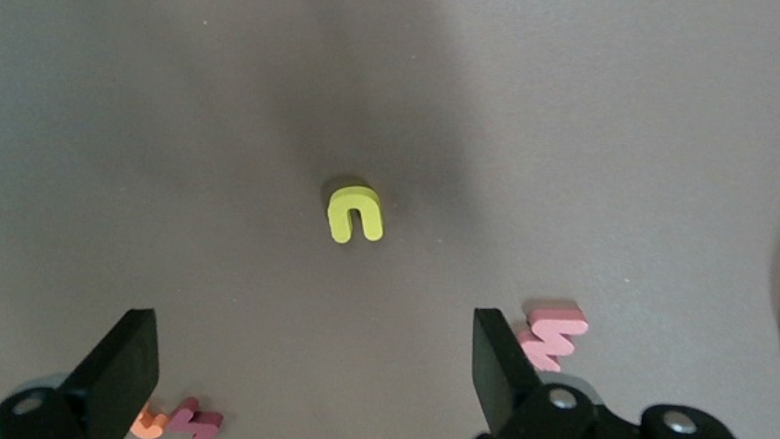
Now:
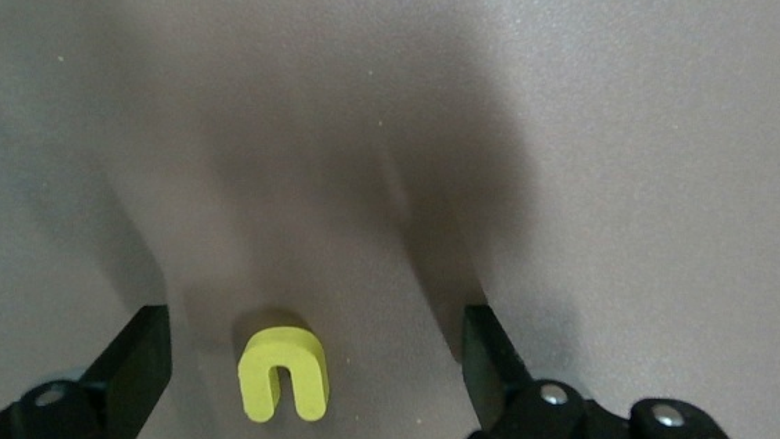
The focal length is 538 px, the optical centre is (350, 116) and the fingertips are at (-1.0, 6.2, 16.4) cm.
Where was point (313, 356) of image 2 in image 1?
[374, 202]
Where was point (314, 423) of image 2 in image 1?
[376, 241]
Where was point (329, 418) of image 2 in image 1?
[385, 239]
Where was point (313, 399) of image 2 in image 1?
[374, 228]
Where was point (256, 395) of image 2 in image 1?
[339, 226]
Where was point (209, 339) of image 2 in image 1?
[306, 197]
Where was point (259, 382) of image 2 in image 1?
[341, 219]
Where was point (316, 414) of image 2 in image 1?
[376, 237]
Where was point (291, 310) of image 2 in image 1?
[359, 176]
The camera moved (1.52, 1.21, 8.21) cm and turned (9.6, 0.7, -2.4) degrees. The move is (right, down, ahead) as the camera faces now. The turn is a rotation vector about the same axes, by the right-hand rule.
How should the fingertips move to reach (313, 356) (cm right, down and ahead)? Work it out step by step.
Match in image 1: (374, 202)
Lens distortion: small
With the camera's turn undone = (374, 202) rotated by (-9.6, -0.7, 2.4) degrees = (363, 299)
Disparity in y = 299 - 356 = -57 px
Pixels from centre = 299 - 116 = 183 px
Depth = (focal length · move down - pixels from centre · move ahead) / disparity = (538 · 1.21 - 183 · 8.21) / (-57) = (650.98 - 1502.43) / (-57) = -851.45 / (-57) = 14.9 cm
Right of the camera = (x - centre x) · depth / focal length = (313 - 350) · 14.9 / 538 = -1.0 cm
Down from the camera = (y - centre y) · depth / focal length = (356 - 116) · 14.9 / 538 = 6.6 cm
Offset = (right, down, depth) - fingertips = (-1.0, 6.6, 14.9) - (-1.0, 6.2, 16.4) = (0.0, 0.4, -1.5) cm
Is that point where the fingertips would close? yes
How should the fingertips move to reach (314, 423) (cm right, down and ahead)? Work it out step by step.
Match in image 1: (376, 241)
Lens distortion: small
With the camera's turn undone = (376, 241) rotated by (-9.6, -0.7, 2.4) degrees = (363, 342)
Disparity in y = 342 - 423 = -81 px
Pixels from centre = 342 - 116 = 226 px
Depth = (focal length · move down - pixels from centre · move ahead) / disparity = (538 · 1.21 - 226 · 8.21) / (-81) = (650.98 - 1855.46) / (-81) = -1204.48 / (-81) = 14.9 cm
Right of the camera = (x - centre x) · depth / focal length = (314 - 350) · 14.9 / 538 = -1.0 cm
Down from the camera = (y - centre y) · depth / focal length = (423 - 116) · 14.9 / 538 = 8.5 cm
Offset = (right, down, depth) - fingertips = (-1.0, 8.5, 14.9) - (-1.0, 6.2, 16.4) = (0.0, 2.3, -1.5) cm
Is that point where the fingertips would close? no
